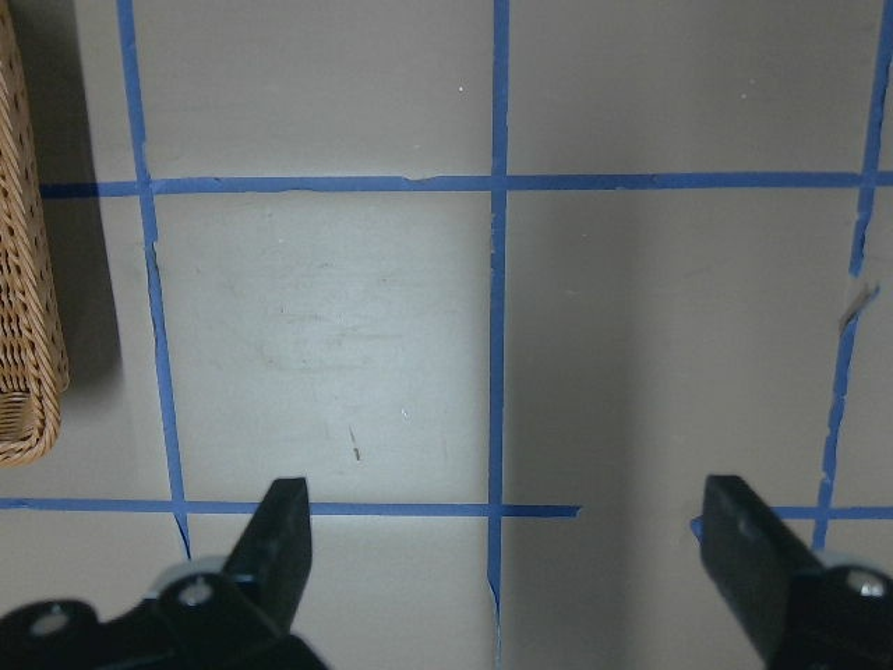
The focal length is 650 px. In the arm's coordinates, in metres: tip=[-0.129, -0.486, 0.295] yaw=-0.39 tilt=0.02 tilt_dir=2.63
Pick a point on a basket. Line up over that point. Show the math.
Basket: at (32, 349)
Going straight down, the gripper lands at: (492, 301)
Gap right in the picture ≈ -0.285 m
Gap up in the picture ≈ -0.016 m
Picture right, in the arm's axes = (cos(yaw), sin(yaw)) = (cos(-0.39), sin(-0.39)) = (0.925, -0.380)
Picture up, in the arm's axes = (-sin(yaw), cos(yaw)) = (0.380, 0.925)
Move = gap right × picture right + gap up × picture up = -0.285 × (0.925, -0.380) + (-0.016) × (0.380, 0.925) = (-0.270, 0.093) m
Goal = tip + move = (-0.129, -0.486) + (-0.270, 0.093) = (-0.399, -0.393) m
Length of the move = √((-0.270)² + 0.093²) = 0.286 m
Lined up already (within 0.02 m)? 0.286 ≥ 0.02, so no
